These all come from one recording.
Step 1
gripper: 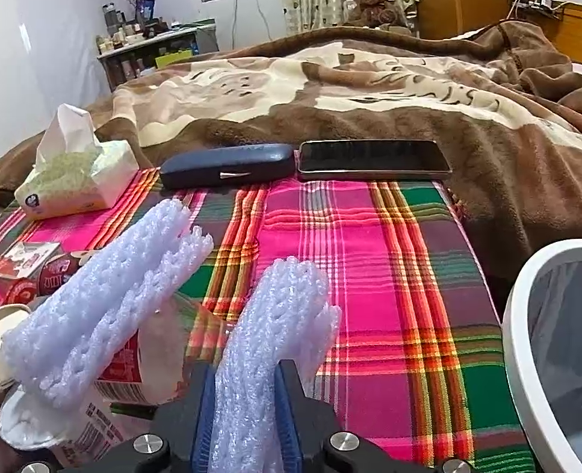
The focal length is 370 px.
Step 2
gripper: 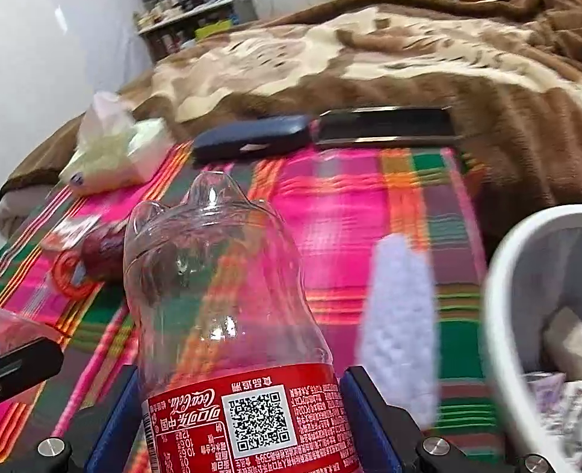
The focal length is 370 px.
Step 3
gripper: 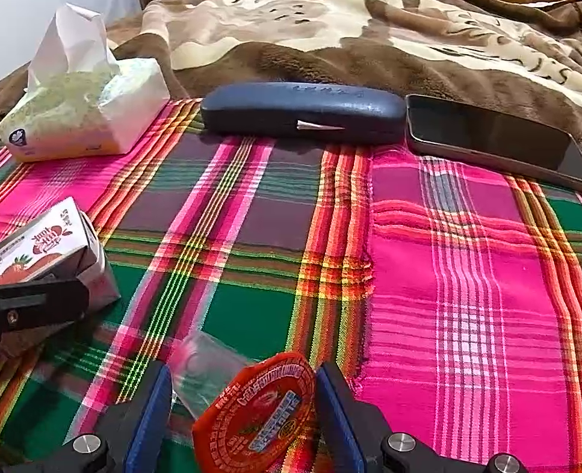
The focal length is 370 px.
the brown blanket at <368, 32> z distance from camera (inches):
25.4
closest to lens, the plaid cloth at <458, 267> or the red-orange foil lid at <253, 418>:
red-orange foil lid
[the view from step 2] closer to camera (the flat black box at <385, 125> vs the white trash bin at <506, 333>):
white trash bin
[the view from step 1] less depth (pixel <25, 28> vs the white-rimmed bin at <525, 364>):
white-rimmed bin at <525, 364>
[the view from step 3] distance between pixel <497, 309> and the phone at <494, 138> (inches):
5.8
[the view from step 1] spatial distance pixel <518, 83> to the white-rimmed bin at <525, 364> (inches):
39.6
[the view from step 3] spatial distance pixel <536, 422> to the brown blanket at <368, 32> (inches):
28.2
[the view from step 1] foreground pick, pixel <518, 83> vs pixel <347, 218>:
pixel <347, 218>
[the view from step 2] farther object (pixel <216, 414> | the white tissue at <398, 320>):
white tissue at <398, 320>
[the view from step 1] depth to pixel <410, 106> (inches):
23.7
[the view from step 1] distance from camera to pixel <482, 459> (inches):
5.2
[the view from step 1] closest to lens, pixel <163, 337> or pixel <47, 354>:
pixel <47, 354>
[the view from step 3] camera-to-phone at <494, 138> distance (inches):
9.3
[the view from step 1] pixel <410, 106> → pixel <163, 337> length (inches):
23.1
